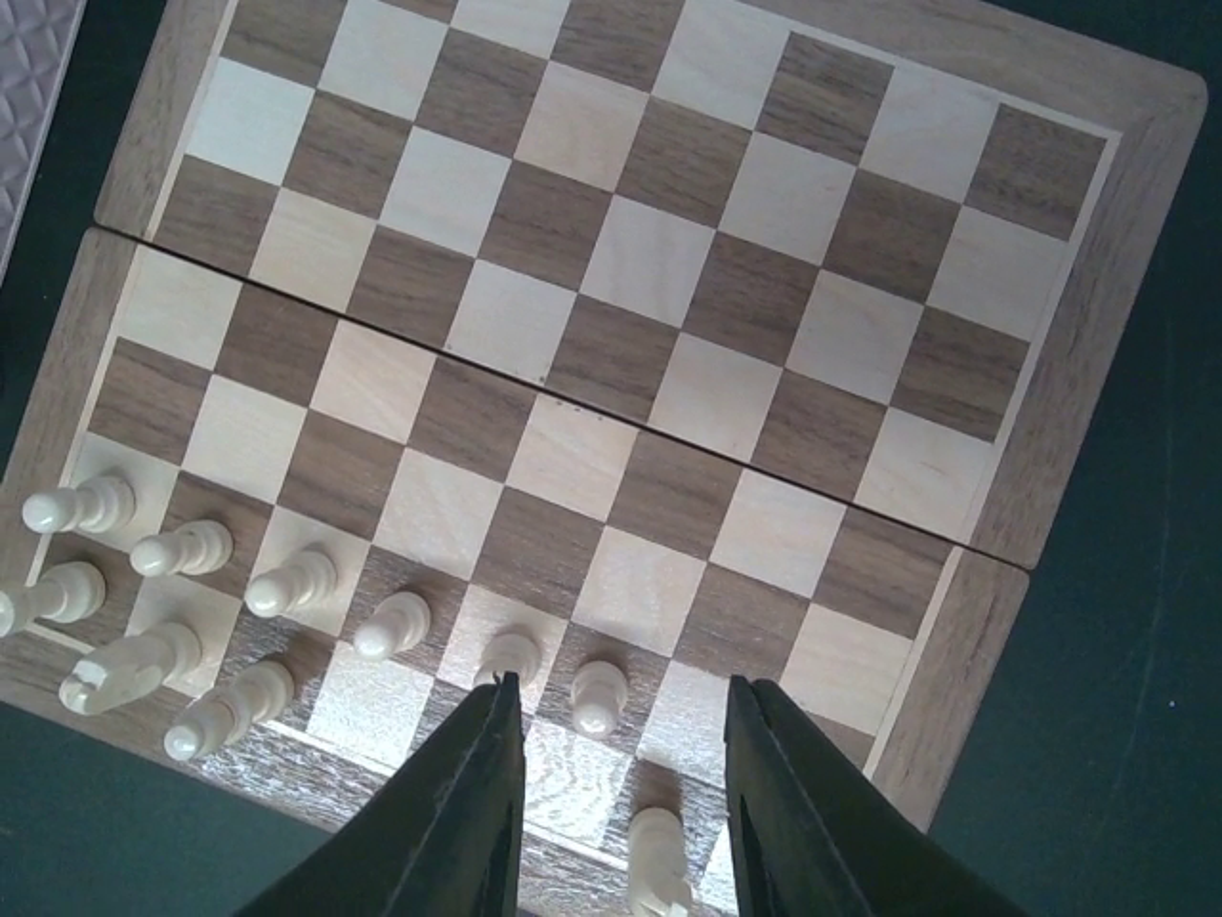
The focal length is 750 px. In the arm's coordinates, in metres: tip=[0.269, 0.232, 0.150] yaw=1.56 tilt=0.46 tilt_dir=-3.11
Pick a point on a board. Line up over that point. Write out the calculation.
Board: at (256, 411)
Where the gripper would land: (631, 582)
Offset right in the picture ≈ -0.109 m
Offset up in the picture ≈ 0.049 m
Picture right, in the arm's axes = (cos(yaw), sin(yaw)) = (cos(1.56), sin(1.56)) = (0.011, 1.000)
Picture up, in the arm's axes = (-sin(yaw), cos(yaw)) = (-1.000, 0.011)
Move = offset right × picture right + offset up × picture up = -0.109 × (0.011, 1.000) + 0.049 × (-1.000, 0.011) = (-0.050, -0.108) m
Goal = tip + move = (0.269, 0.232) + (-0.050, -0.108) = (0.219, 0.124) m
Distance to move = √((-0.050)² + (-0.108)²) = 0.119 m
Lined up before the move (within 0.02 m)? 0.119 ≥ 0.02, so no
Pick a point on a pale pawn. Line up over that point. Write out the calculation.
Pale pawn: at (69, 591)
Where the gripper would land: (631, 582)
Offset right in the picture ≈ -0.159 m
Offset up in the picture ≈ -0.002 m
Picture right, in the arm's axes = (cos(yaw), sin(yaw)) = (cos(1.56), sin(1.56)) = (0.011, 1.000)
Picture up, in the arm's axes = (-sin(yaw), cos(yaw)) = (-1.000, 0.011)
Move = offset right × picture right + offset up × picture up = -0.159 × (0.011, 1.000) + (-0.002) × (-1.000, 0.011) = (0.000, -0.159) m
Goal = tip + move = (0.269, 0.232) + (0.000, -0.159) = (0.269, 0.073) m
Distance to move = √(0.000² + (-0.159)²) = 0.159 m
Lined up before the move (within 0.02 m)? 0.159 ≥ 0.02, so no
